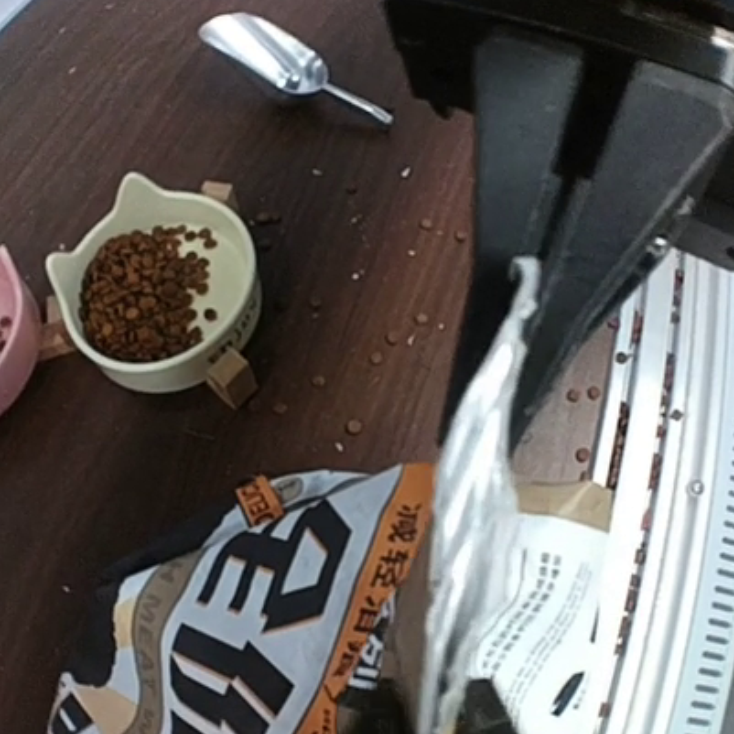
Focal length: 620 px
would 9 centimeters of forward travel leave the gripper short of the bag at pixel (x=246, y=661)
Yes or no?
No

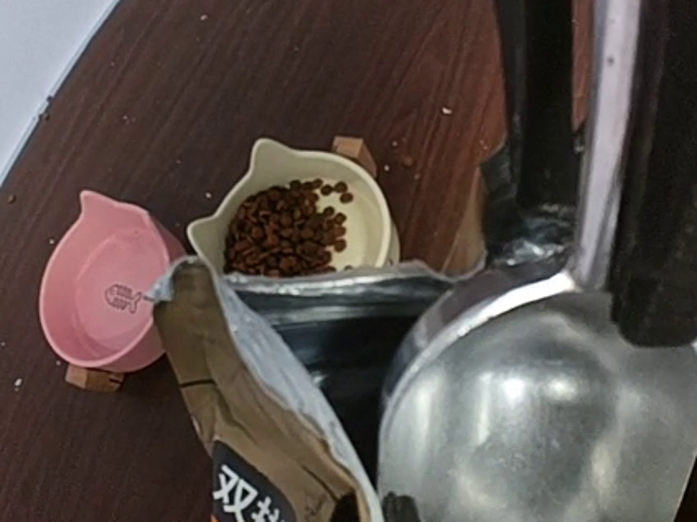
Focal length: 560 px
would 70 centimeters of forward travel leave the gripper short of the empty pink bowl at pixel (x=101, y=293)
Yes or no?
No

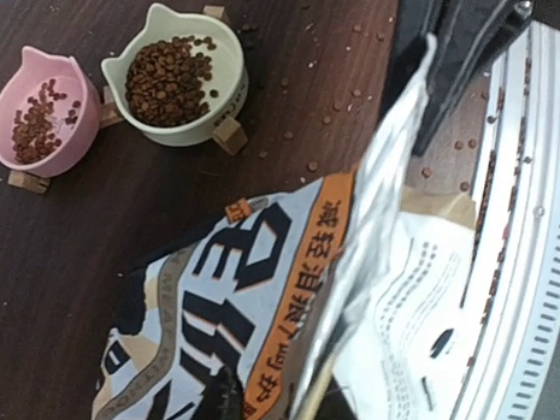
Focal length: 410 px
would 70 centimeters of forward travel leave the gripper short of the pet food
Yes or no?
No

